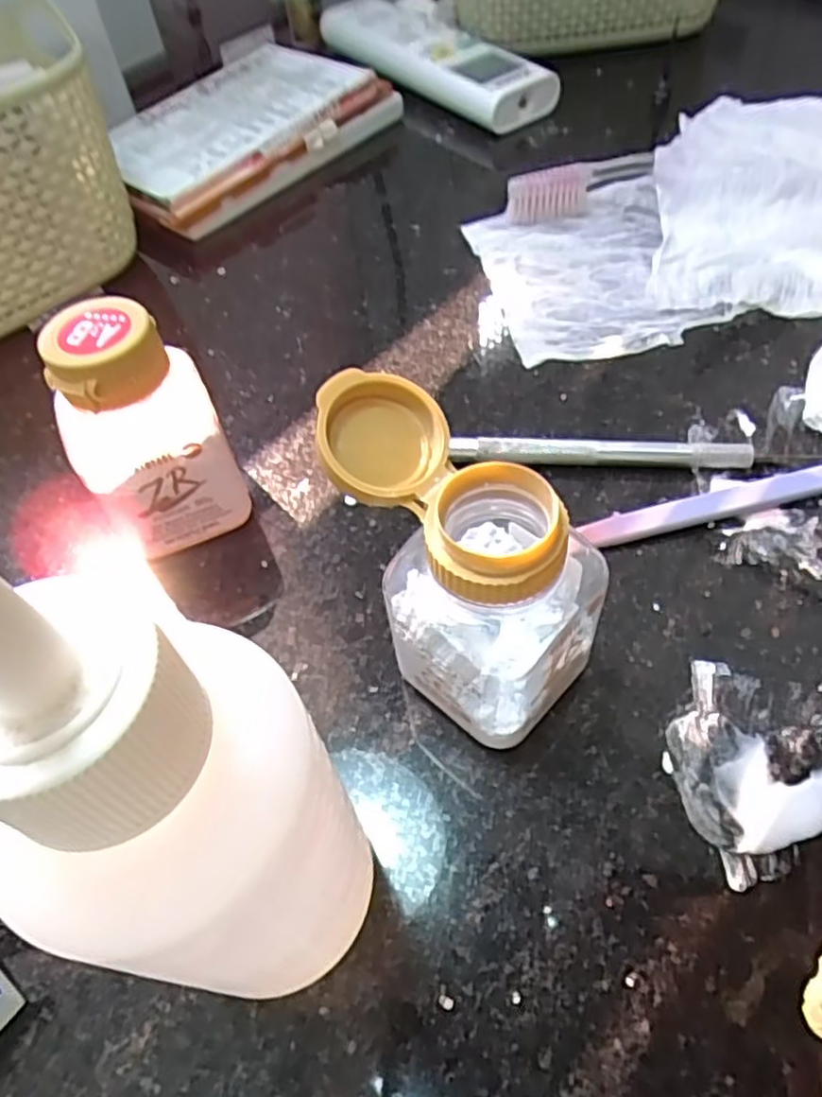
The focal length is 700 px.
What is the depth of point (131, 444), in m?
0.191
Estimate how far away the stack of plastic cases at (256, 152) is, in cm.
37.9
